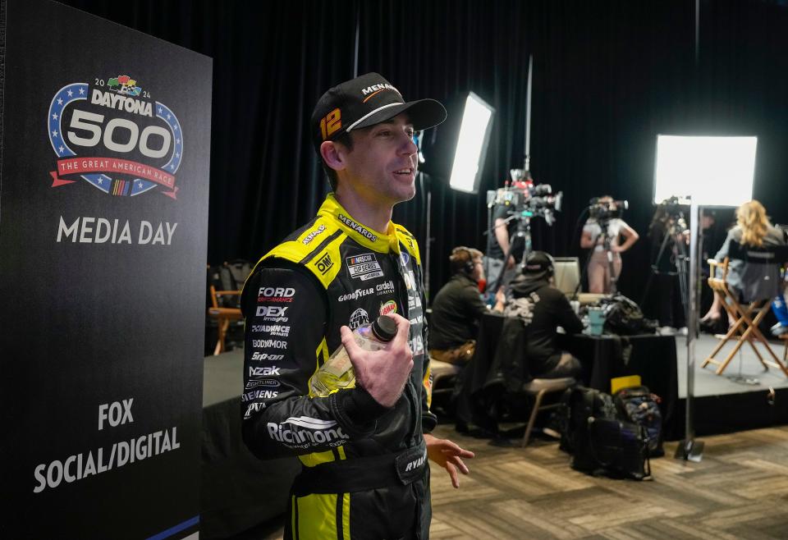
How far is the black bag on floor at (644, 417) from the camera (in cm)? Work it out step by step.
Endpoints: (617, 391), (663, 454)
Actual size ~ 43.6 cm
Size in pixels = sqrt((663 - 617)**2 + (454 - 391)**2) = 78 px
Focal length ~ 770 px
Depth = focal length * actual size / size in pixels = 770 * 43.6 / 78 = 430.4 cm
